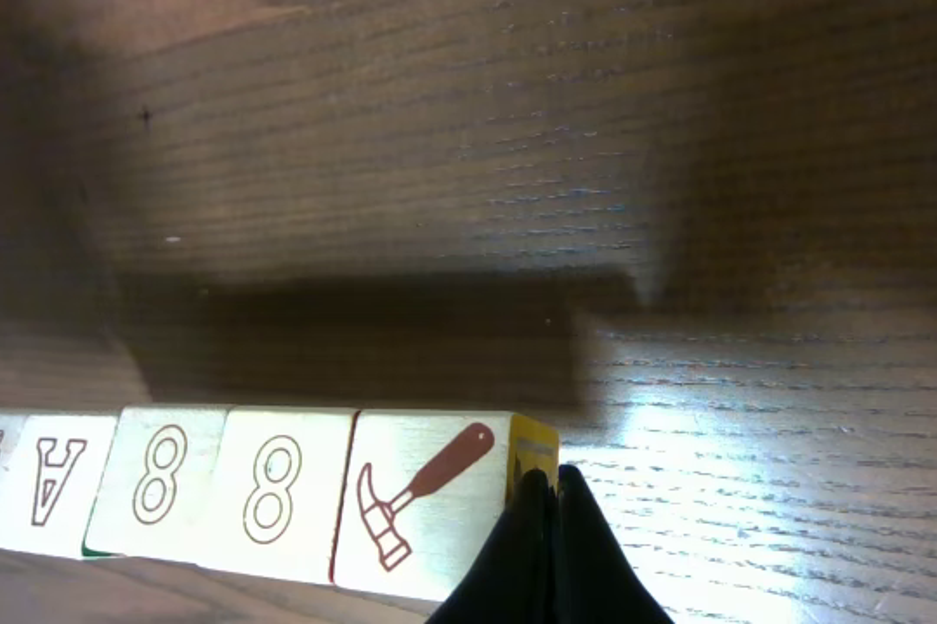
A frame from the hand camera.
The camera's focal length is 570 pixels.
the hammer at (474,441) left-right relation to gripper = left
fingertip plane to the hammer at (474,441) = 0.3 inches
